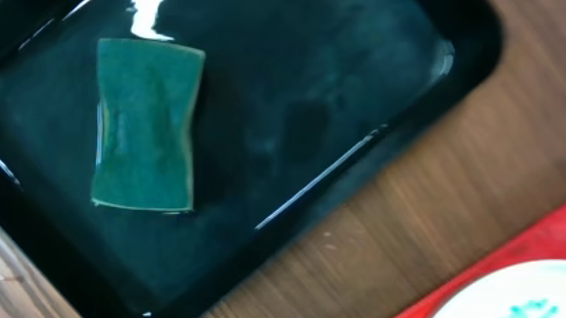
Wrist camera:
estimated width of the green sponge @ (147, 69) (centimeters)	5
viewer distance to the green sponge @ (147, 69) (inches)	9
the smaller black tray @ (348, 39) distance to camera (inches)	10
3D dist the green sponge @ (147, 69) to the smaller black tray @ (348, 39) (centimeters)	12
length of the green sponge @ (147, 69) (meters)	0.09
